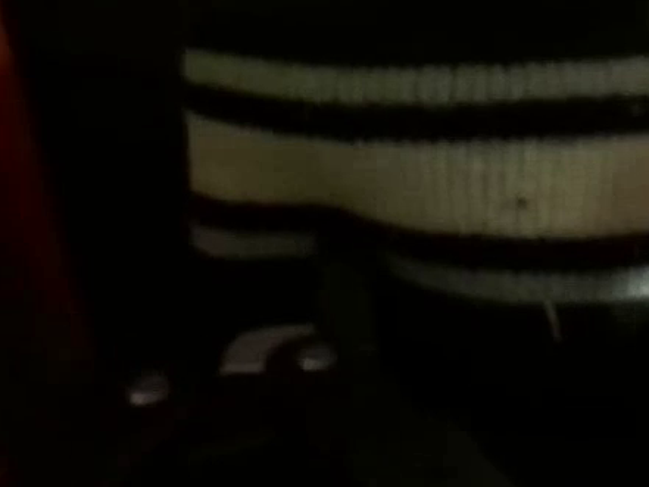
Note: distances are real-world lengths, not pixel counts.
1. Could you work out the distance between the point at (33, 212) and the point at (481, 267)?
8.9 centimetres.
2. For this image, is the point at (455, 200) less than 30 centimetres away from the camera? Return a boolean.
True
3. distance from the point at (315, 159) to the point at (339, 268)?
2.7 centimetres.
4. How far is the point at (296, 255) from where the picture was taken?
18.1 centimetres.
